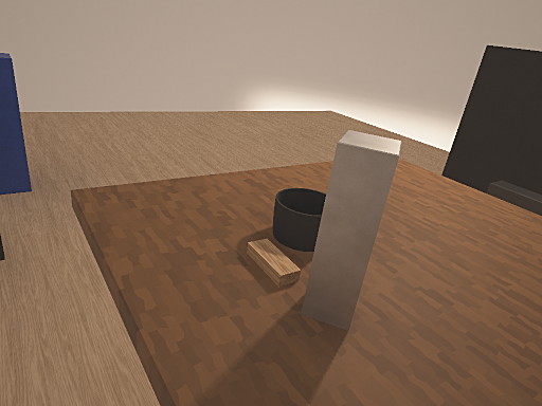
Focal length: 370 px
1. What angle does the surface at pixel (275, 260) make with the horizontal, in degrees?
1 deg.
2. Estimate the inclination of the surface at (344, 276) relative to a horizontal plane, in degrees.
90 deg.
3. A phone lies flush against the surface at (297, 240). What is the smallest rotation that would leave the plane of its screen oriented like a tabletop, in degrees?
84 deg.
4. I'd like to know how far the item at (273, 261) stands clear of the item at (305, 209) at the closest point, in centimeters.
2 centimetres.
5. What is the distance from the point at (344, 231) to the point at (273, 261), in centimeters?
12 centimetres.
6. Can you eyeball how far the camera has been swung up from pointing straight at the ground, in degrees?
65 deg.
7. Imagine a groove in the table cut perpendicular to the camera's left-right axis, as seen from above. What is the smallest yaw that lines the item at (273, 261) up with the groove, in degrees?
36 deg.
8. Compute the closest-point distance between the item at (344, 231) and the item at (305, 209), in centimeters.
6 centimetres.
